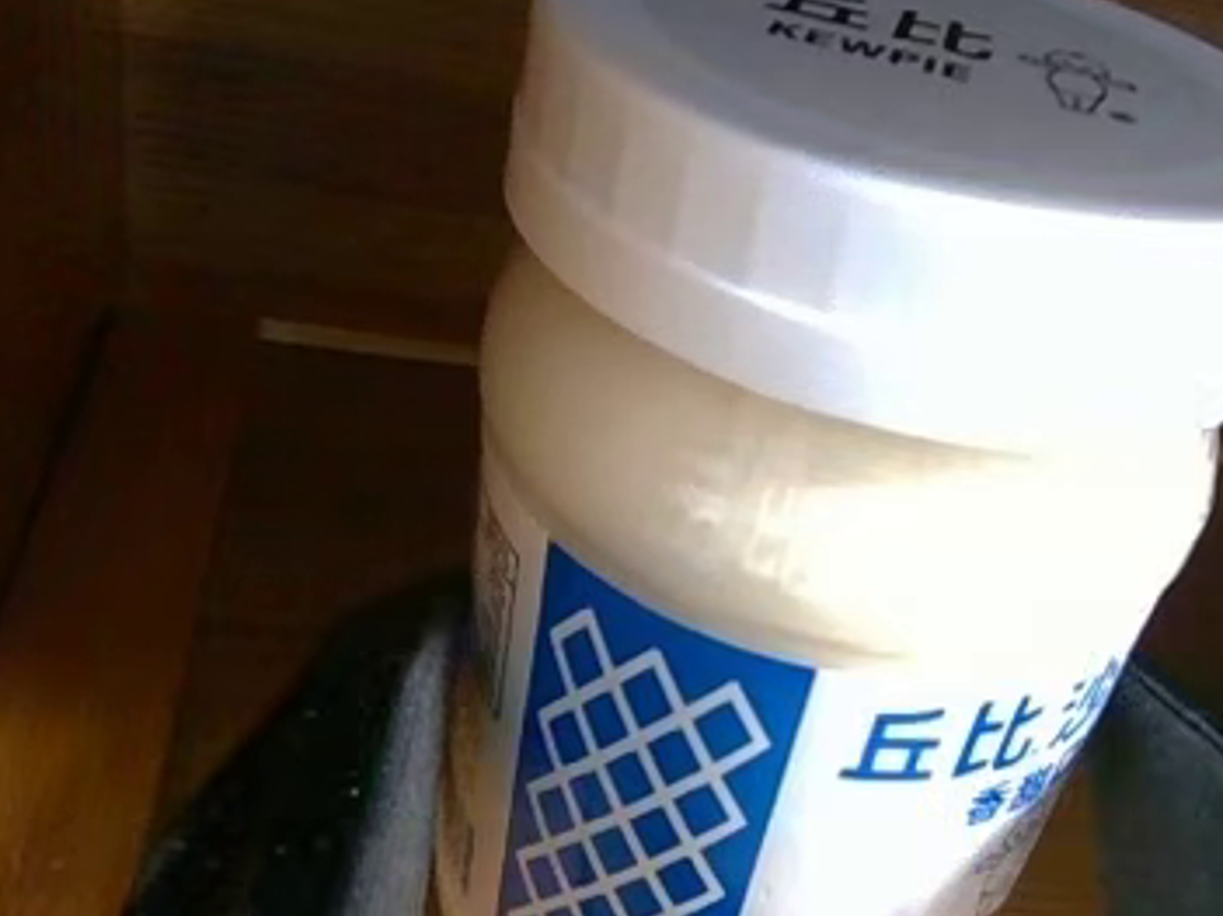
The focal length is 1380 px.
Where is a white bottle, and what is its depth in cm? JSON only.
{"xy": [907, 276], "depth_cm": 6.8}
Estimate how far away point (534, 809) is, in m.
0.101
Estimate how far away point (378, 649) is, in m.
0.097
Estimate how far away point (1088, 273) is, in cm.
6.9
